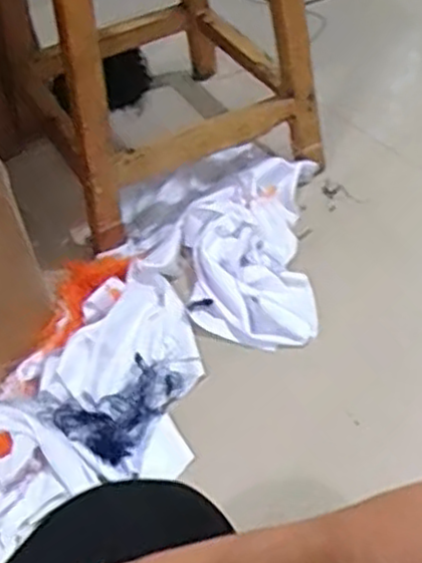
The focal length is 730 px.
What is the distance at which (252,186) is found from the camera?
0.95 m

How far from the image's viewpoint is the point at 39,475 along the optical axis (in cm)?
71.7

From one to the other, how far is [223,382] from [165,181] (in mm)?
310

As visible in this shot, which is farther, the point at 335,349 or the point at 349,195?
the point at 349,195

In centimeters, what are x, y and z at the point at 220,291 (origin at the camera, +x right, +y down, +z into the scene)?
(1.1, 1.0, 84.0)

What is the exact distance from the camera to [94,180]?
0.82 meters

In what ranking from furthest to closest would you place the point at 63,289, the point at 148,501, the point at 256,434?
the point at 63,289, the point at 256,434, the point at 148,501

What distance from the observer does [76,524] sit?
45.8 centimetres

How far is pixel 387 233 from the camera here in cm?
90.2

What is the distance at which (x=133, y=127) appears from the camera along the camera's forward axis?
3.760 ft

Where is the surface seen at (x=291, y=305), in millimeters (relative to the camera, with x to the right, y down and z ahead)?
(91, 26, 830)

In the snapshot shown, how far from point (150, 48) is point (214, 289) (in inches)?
18.54

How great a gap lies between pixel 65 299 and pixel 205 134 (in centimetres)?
25.2

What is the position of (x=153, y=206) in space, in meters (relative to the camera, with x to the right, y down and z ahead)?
(-0.074, -0.098, 0.955)

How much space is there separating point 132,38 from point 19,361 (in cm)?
52.5

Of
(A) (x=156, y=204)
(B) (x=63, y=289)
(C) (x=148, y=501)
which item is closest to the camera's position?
(C) (x=148, y=501)

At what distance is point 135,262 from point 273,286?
16.2 centimetres

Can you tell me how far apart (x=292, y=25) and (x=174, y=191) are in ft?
0.88

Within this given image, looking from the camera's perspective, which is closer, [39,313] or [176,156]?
[39,313]

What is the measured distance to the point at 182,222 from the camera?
2.986 feet

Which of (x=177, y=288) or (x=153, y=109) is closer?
(x=177, y=288)

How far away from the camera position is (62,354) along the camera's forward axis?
773 millimetres

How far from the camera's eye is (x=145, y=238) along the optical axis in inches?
36.50
